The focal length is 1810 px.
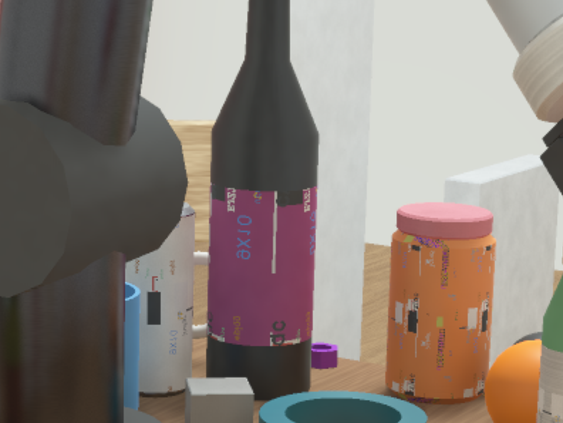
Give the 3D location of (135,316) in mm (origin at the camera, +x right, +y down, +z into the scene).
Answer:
(-96, 69, 1193)

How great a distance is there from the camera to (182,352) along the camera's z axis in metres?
1.279

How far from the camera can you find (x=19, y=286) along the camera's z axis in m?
1.001

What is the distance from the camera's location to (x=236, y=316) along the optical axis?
1.270 metres

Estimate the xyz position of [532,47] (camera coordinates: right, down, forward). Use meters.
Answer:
(0.122, -0.080, 0.878)

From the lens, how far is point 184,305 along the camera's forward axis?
127.3 cm

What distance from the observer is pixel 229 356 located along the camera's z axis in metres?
1.278

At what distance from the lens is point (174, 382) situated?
1.277 meters

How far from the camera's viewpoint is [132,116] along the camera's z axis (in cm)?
103.3

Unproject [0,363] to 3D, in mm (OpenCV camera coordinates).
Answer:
(-160, 87, 1038)

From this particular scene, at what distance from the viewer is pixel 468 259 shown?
1259mm

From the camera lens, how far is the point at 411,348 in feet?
4.182
